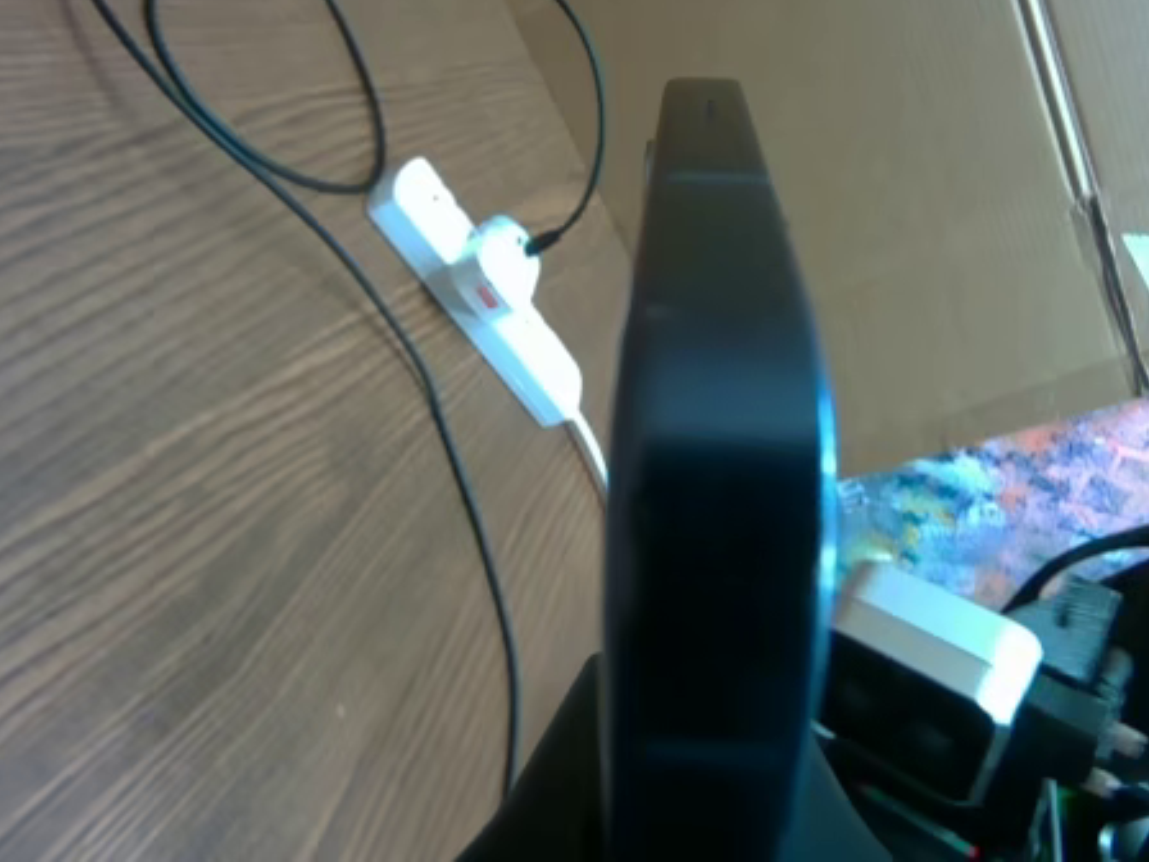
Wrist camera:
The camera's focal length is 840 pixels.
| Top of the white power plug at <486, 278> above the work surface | 2.2 in |
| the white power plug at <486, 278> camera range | 20.1 in |
